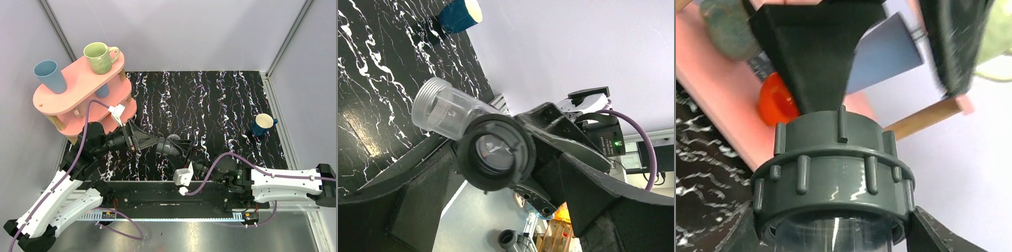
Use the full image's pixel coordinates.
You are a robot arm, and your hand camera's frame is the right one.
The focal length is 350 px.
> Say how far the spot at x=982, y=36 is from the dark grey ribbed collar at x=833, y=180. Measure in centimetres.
8.1 cm
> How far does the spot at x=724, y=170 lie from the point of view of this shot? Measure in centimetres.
53.0 cm
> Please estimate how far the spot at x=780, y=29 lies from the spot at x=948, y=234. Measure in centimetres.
13.3 cm
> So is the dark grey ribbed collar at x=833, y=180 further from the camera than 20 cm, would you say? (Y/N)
N
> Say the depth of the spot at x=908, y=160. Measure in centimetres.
84.3 cm
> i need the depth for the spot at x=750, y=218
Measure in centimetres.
12.3 cm
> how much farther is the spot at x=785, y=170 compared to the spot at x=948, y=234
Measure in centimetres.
2.0 cm
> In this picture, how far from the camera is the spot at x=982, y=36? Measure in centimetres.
13.9 cm
